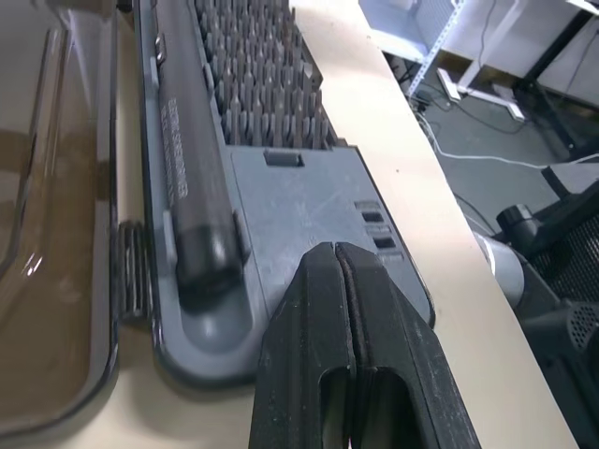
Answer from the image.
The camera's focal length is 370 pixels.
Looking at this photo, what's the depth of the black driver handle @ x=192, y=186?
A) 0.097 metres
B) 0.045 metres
A) 0.097 metres
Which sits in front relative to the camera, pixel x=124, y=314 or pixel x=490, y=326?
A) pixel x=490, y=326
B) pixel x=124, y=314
B) pixel x=124, y=314
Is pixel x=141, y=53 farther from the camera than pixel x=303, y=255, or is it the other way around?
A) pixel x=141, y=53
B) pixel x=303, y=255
A) pixel x=141, y=53
